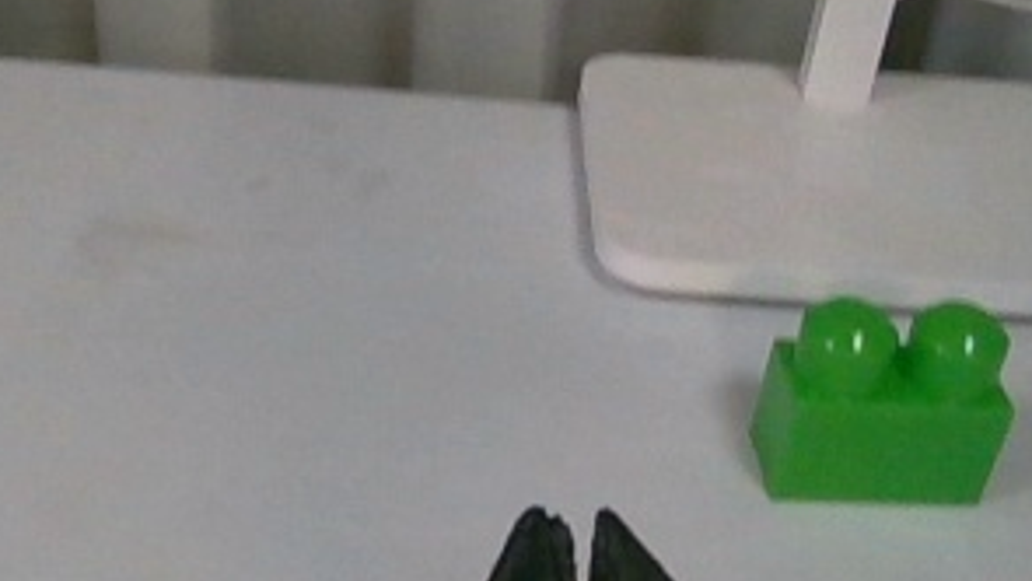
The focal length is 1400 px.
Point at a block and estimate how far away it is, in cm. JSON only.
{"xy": [862, 418], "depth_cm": 39.2}
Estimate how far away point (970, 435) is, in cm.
39.5
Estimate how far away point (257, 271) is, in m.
0.503
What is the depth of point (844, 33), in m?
0.568
